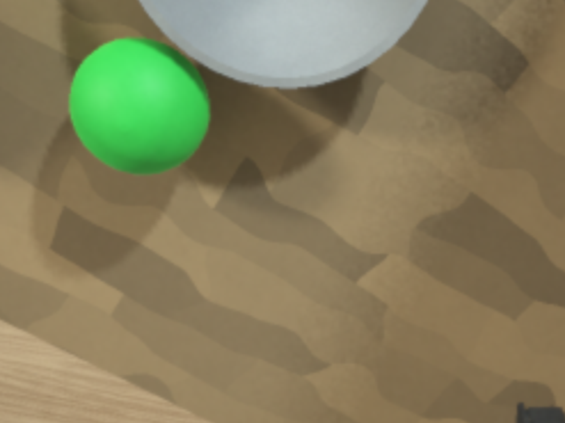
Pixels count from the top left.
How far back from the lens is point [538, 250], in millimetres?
~273 mm.
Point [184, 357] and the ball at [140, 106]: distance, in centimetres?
~12.6 cm.
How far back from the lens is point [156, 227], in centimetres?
~28.0 cm.
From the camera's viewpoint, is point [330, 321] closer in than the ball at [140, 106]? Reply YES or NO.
NO.
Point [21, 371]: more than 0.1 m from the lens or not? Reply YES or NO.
YES.
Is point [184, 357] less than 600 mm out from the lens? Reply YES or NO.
YES.
